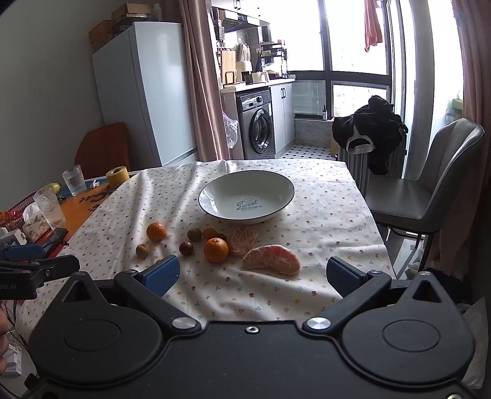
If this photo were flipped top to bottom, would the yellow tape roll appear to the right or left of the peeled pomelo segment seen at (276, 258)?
left
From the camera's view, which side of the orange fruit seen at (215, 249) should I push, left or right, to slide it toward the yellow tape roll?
right
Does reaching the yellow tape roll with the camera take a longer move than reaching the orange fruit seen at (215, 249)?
yes
